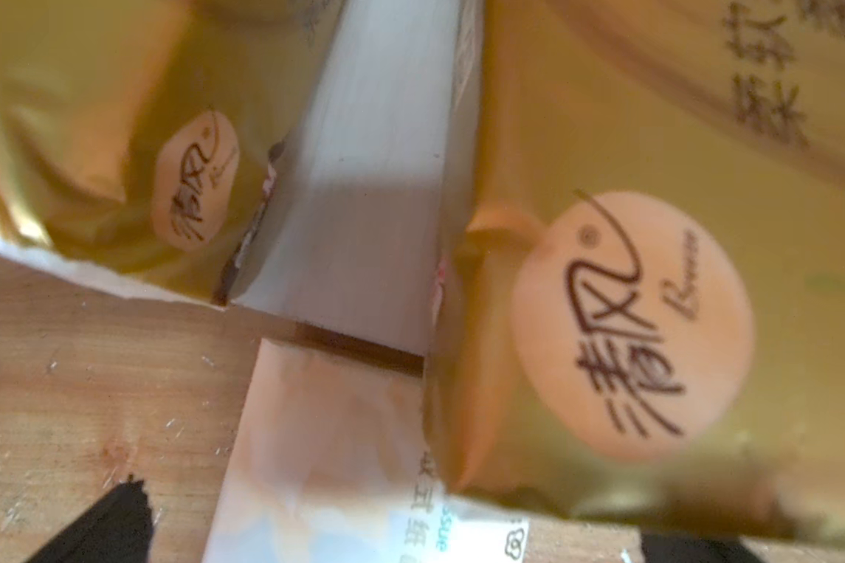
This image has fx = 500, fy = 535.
how much to move the arm left or right and up or down so it lines up with the white tissue box @ [345, 562]
Roughly is fine. Say it as you would aloud.

Left: one centimetre, down: five centimetres.

Distance from the jaw tips to the white tissue box @ [345, 562] along the approach axis? Roughly is fine. Say it as you would aloud.

Two centimetres.

